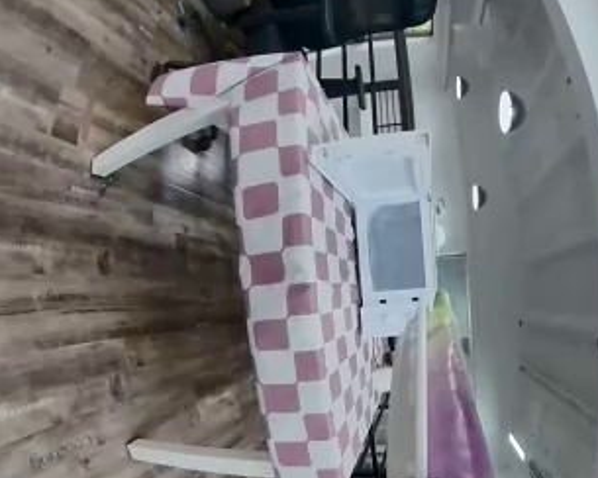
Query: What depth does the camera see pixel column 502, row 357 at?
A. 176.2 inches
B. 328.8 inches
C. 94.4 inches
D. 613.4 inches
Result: A
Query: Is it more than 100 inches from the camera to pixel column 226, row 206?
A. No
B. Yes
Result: A
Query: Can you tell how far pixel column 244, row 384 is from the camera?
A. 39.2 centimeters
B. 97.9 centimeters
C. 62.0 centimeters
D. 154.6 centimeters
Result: D
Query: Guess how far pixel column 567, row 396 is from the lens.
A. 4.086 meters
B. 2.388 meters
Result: B
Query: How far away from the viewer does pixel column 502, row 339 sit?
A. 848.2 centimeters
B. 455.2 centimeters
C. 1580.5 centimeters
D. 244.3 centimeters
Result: B
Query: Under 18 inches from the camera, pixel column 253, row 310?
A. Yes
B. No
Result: B
